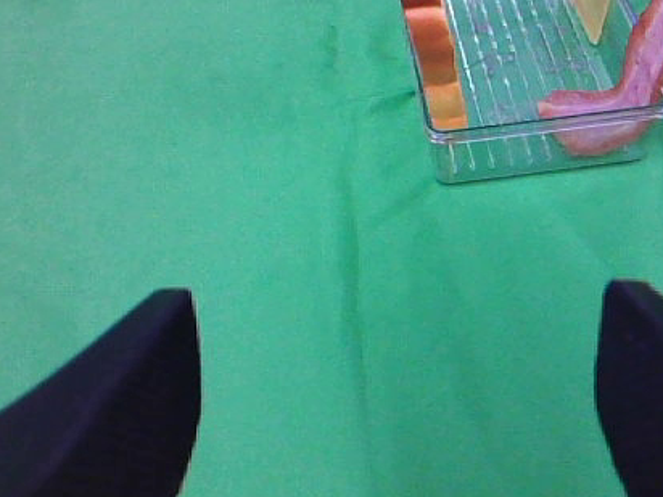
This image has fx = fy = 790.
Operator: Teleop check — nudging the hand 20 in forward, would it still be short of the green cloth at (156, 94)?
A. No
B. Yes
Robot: A
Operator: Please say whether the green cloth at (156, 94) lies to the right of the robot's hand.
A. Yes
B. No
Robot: B
